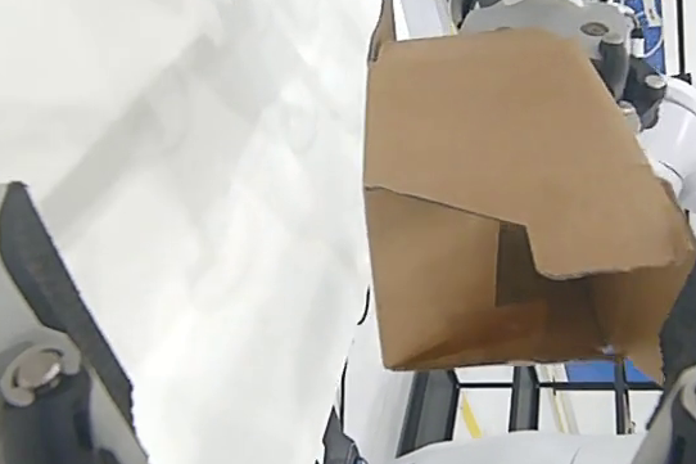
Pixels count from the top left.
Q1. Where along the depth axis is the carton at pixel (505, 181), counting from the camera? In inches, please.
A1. About 6.6 in

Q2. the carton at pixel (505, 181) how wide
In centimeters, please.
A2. About 8.4 cm

